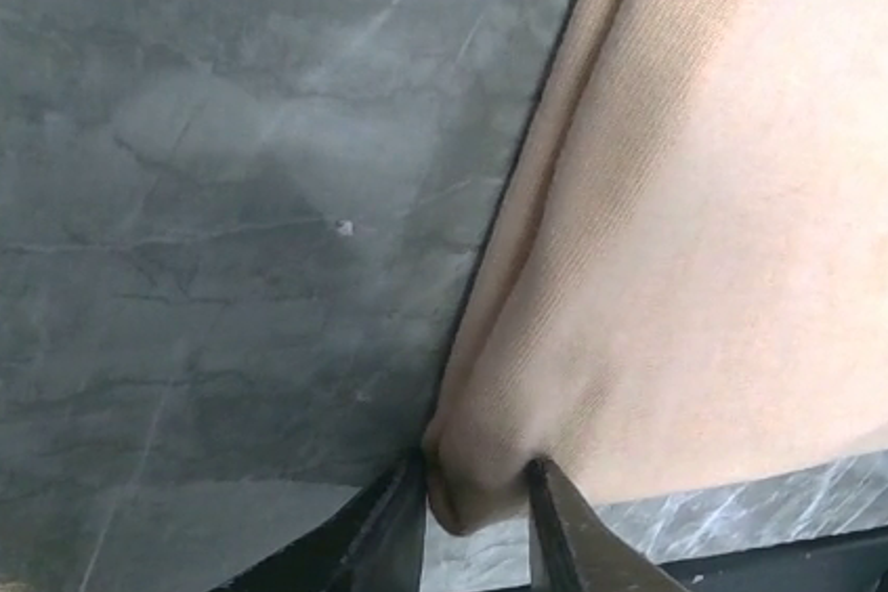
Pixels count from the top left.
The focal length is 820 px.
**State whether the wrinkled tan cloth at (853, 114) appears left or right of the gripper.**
right

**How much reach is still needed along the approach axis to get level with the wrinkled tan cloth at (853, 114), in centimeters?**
5.0 cm

